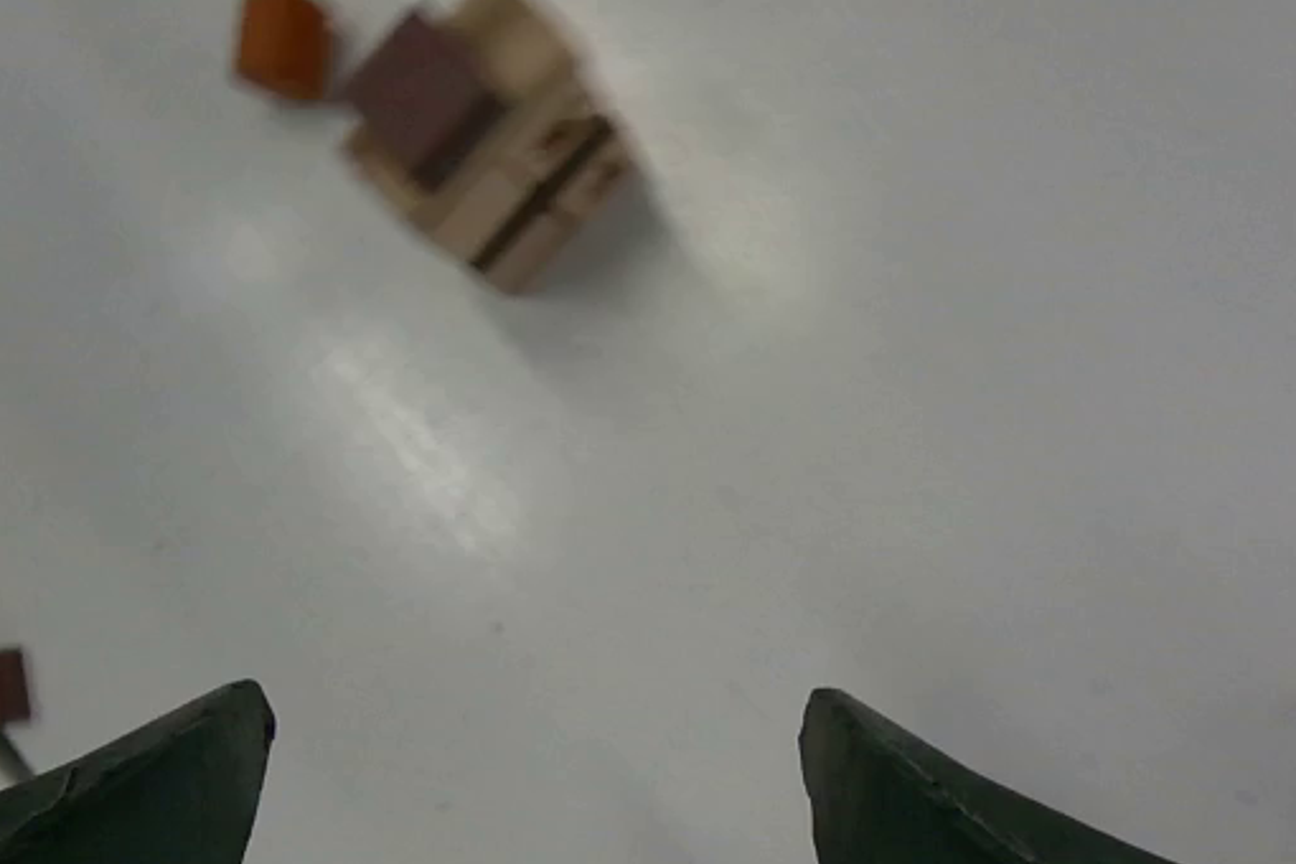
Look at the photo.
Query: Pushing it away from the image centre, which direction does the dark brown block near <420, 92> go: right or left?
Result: left
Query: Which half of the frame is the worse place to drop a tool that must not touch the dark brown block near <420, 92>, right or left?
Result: left
